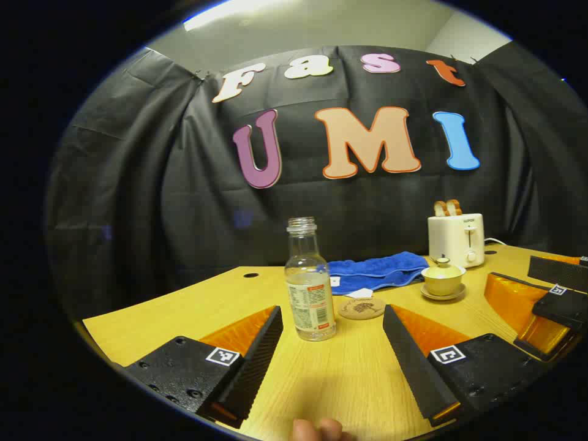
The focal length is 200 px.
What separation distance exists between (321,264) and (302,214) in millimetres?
456

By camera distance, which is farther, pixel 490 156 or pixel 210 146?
pixel 210 146

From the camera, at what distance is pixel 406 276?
1.253ft

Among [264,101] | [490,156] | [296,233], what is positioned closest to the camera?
[296,233]

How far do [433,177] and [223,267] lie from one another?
0.91m

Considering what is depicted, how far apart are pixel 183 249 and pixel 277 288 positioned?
0.52 m

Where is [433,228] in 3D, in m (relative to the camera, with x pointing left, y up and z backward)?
(-0.432, -0.029, -0.496)

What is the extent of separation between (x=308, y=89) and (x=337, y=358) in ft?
3.03

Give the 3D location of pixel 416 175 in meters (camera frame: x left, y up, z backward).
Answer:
(-0.412, 0.181, -0.560)

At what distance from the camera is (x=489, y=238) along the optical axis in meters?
0.45

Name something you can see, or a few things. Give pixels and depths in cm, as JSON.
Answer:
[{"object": "bottle", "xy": [309, 282], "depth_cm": 22.5}, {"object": "lid", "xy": [443, 264], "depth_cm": 27.7}, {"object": "blue towel", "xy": [378, 271], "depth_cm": 46.0}, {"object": "table", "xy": [185, 306], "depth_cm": 40.8}, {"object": "toaster", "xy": [456, 239], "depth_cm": 36.4}, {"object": "coaster", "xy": [361, 307], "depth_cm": 31.7}]

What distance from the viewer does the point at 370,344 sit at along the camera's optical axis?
0.20 m

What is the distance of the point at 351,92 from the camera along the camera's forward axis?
23.20 inches

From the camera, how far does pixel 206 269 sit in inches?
30.29

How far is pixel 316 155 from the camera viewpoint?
0.64 m

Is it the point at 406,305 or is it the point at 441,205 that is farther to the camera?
the point at 441,205

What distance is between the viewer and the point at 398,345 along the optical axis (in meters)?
0.08

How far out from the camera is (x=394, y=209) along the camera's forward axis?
0.58 metres
